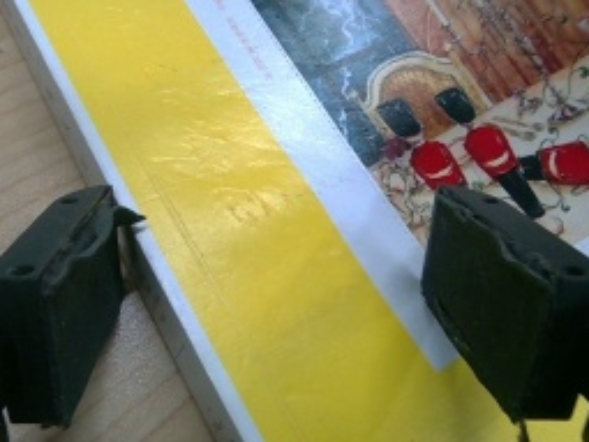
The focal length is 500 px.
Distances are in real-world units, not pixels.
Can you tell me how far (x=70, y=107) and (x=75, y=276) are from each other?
0.05 m

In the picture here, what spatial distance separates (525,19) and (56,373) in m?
0.16

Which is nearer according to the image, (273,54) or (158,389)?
(158,389)

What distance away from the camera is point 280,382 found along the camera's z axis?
90mm

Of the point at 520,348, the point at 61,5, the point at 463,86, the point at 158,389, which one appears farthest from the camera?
the point at 463,86

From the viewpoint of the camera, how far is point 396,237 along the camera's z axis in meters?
0.11

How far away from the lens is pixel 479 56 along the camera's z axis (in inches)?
5.75

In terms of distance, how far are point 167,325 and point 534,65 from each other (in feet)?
0.41

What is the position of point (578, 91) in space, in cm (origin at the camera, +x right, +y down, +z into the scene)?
(7.9, -3.6, 14.9)

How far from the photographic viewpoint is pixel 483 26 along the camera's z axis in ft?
0.49

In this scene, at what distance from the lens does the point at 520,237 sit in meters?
0.08

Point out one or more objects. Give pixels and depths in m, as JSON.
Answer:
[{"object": "cover", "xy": [273, 218], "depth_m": 0.106}]

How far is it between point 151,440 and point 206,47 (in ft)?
0.30

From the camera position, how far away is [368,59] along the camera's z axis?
0.447 feet

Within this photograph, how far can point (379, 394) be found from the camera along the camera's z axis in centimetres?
9.6

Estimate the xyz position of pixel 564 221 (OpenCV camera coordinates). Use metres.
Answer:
(0.063, 0.000, 0.125)

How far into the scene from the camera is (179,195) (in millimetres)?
101

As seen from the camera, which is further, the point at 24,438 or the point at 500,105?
the point at 500,105
